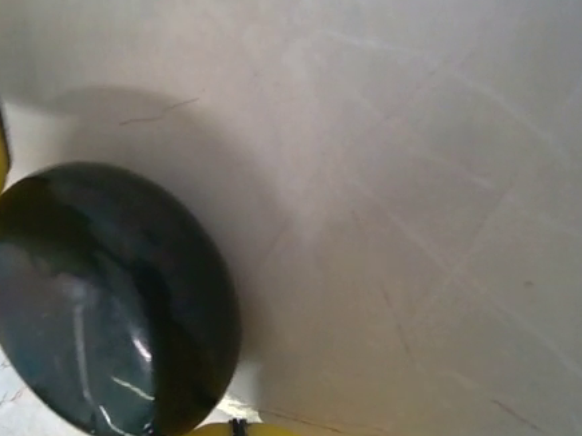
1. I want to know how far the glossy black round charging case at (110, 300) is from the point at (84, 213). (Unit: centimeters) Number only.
1.3
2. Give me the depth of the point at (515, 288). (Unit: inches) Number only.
2.6
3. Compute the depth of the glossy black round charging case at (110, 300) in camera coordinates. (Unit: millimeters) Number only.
69
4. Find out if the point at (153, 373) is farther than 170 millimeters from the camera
No
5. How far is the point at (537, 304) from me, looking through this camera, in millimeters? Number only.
66
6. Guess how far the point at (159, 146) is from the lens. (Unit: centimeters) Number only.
8.2
